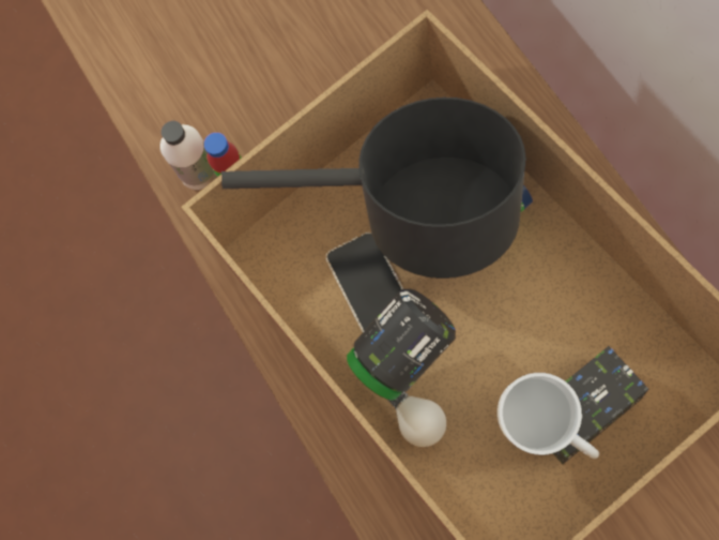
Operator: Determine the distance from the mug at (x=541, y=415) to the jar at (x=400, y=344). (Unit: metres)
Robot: Estimated: 0.19 meters.
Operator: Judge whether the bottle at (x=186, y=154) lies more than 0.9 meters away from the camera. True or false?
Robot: True.
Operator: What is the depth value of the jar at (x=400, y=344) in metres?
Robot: 1.23 meters.
